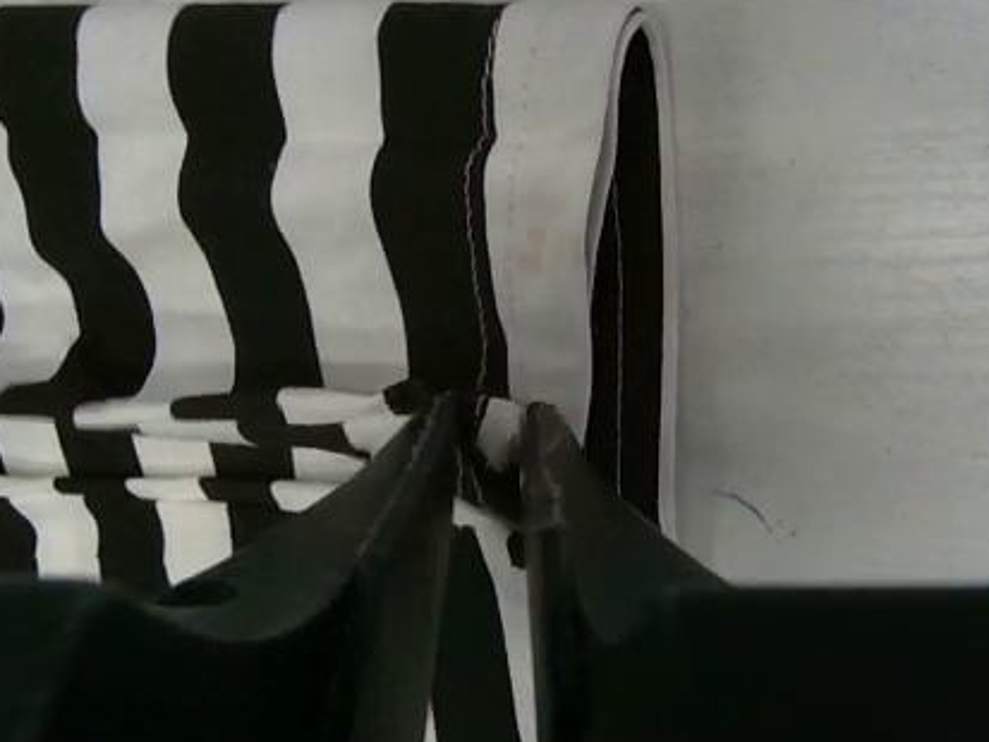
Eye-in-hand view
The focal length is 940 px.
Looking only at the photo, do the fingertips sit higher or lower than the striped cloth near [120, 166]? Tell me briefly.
In the photo, the fingertips appear lower than the striped cloth near [120, 166].

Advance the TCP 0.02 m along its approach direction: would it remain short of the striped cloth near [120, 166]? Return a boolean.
True

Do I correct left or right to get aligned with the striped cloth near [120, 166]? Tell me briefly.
Easy: left.

